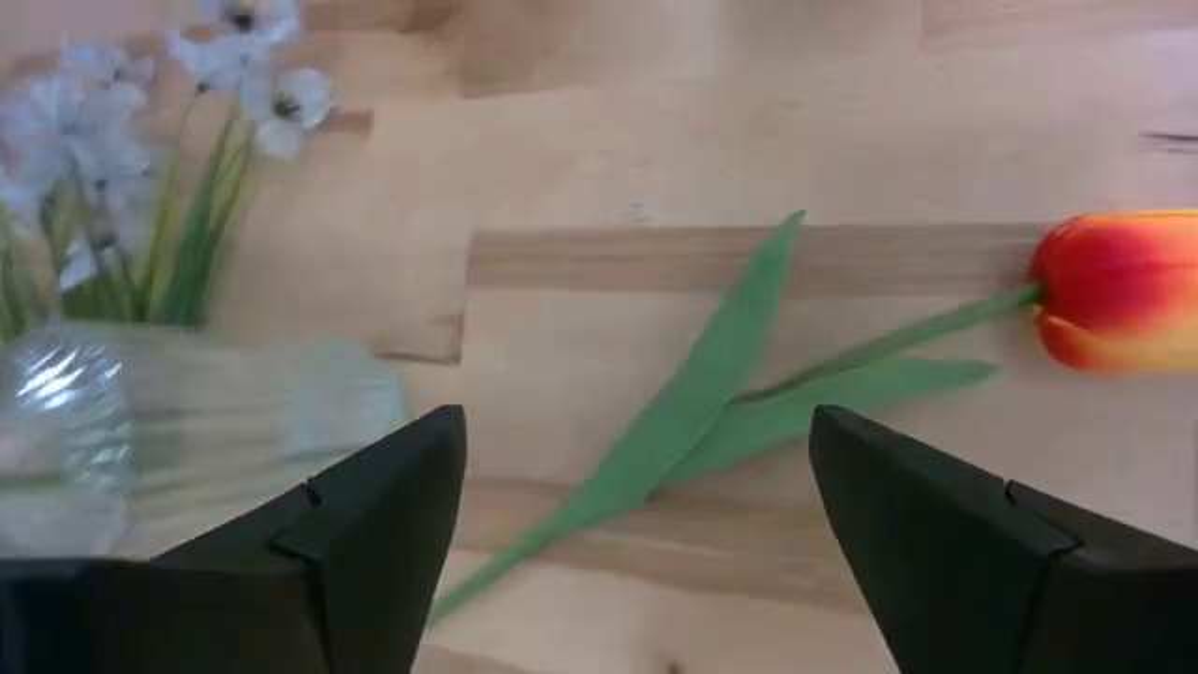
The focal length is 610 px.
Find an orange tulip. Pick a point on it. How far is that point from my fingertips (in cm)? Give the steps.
Where the fingertips would meet: pixel (654, 435), depth ≈ 10.9 cm
Orange tulip: pixel (1120, 291), depth ≈ 12.3 cm
Forward = object depth - fingertip depth = 12.3 - 10.9 = 1.4 cm
Right of the fingertips ≈ 9.7 cm
Down from the fingertips ≈ -2.7 cm
Distance = √(forward² + right² + down²) = √(1.4² + 9.7² + (-2.7)²) = 10.2 cm
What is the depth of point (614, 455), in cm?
17.6
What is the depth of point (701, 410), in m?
0.17
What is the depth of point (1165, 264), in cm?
12.0
